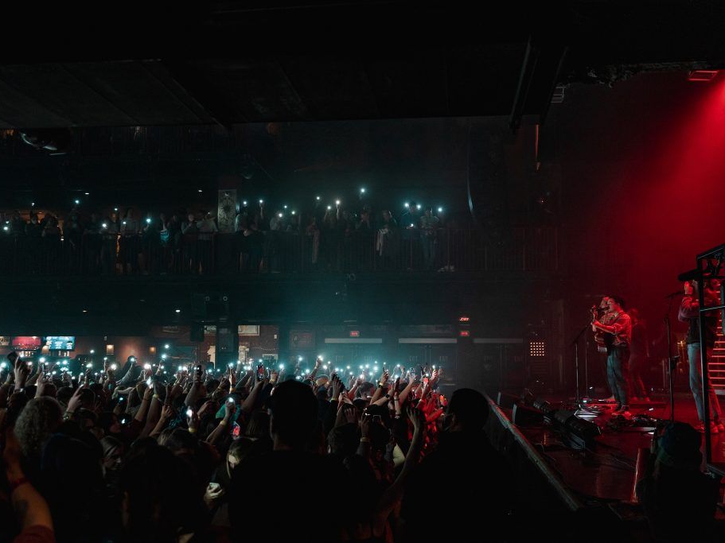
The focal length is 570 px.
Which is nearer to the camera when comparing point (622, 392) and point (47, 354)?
point (622, 392)

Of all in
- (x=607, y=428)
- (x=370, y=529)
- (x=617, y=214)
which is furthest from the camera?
(x=617, y=214)

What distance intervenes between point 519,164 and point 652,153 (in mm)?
4008

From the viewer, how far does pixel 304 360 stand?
19.7 metres

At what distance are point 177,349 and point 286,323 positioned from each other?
5.07 meters

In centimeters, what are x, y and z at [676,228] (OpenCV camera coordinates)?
(953, -131, 1759)

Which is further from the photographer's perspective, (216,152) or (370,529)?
(216,152)

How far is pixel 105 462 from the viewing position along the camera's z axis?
387cm

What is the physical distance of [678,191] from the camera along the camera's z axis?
17.6 metres

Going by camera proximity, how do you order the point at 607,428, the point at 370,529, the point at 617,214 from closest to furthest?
the point at 370,529, the point at 607,428, the point at 617,214

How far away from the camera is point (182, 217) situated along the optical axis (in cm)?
1935

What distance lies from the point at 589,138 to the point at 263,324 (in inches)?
492

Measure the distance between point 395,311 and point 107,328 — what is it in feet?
33.7

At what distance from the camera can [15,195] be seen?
22.0 m

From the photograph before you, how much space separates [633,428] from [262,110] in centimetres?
811

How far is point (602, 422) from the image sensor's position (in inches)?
401

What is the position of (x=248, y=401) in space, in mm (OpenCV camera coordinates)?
(-1154, 1312, 5765)

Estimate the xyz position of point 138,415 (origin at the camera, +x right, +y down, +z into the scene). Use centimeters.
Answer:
(-216, 139, 547)

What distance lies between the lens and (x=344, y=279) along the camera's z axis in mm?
18429

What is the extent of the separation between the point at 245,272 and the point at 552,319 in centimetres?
1004

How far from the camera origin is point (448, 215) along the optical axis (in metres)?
20.2

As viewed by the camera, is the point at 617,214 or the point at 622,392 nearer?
the point at 622,392

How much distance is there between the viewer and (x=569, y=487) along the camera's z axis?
5.36 metres
